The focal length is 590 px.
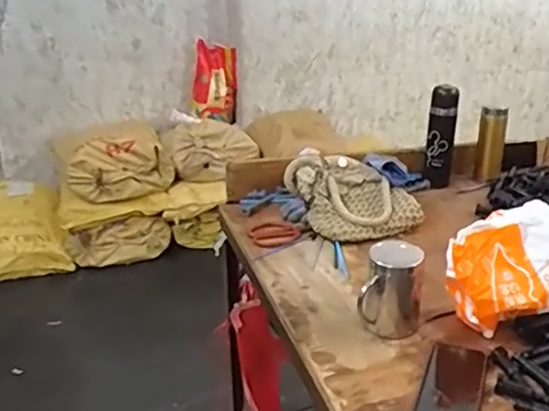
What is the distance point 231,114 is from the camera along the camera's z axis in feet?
8.907

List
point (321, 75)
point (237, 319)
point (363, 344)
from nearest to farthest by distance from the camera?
point (363, 344)
point (237, 319)
point (321, 75)

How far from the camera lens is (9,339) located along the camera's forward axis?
6.483 ft

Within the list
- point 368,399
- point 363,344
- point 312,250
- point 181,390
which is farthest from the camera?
point 181,390

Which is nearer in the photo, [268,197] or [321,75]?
[268,197]

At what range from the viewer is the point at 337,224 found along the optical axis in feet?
3.521

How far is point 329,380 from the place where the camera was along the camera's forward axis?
0.749 meters

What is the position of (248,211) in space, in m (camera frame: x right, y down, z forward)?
(-0.051, 0.013, 1.207)

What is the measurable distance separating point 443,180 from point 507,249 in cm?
54.3

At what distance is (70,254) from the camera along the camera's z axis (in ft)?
7.735

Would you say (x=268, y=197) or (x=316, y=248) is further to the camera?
(x=268, y=197)

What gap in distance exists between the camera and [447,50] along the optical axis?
8.986 ft

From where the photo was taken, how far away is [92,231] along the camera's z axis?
92.42 inches

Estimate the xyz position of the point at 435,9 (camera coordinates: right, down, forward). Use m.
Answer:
(0.747, -0.913, 2.668)

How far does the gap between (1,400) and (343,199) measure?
1199 millimetres

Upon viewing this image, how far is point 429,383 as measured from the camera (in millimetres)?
855

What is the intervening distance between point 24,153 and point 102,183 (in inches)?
24.28

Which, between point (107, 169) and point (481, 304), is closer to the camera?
point (481, 304)

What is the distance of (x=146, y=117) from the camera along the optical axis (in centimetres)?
288.3

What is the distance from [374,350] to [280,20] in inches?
80.56

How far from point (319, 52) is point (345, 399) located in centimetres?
214.6

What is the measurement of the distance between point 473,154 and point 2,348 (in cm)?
152.0

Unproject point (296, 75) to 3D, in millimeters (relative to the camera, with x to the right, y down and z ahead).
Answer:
(104, -586, 2670)
